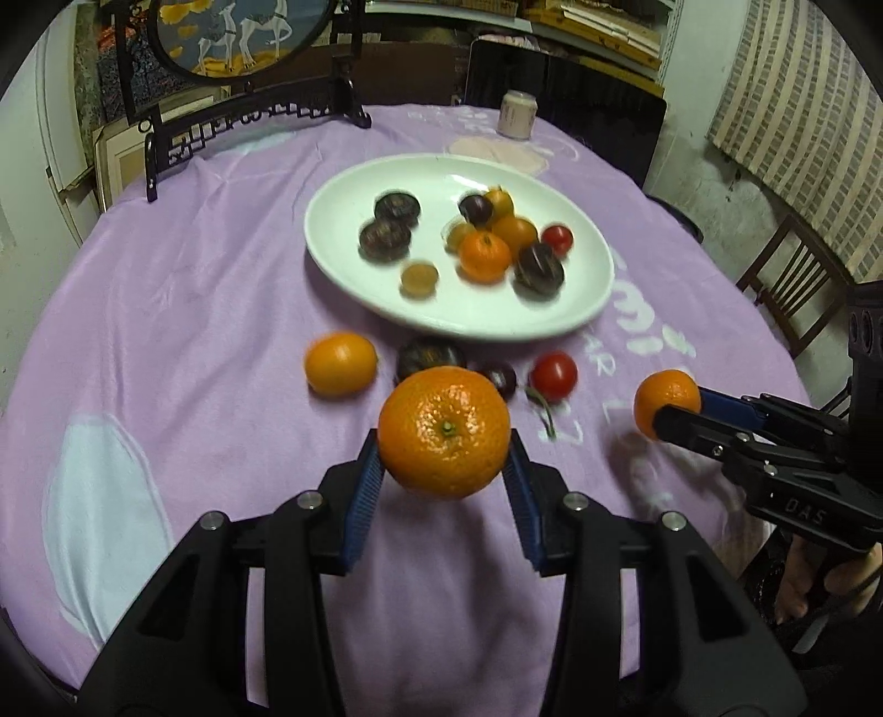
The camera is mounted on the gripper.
The image puts the can at a depth of 48.2 cm.
The 3D distance between the dark plum seen at (430, 356) and the red tomato seen at (553, 374) comes to 7.1 cm.
Going straight from the purple cloth seen at (183, 310) to the can seen at (517, 112) covers 58.2 cm.
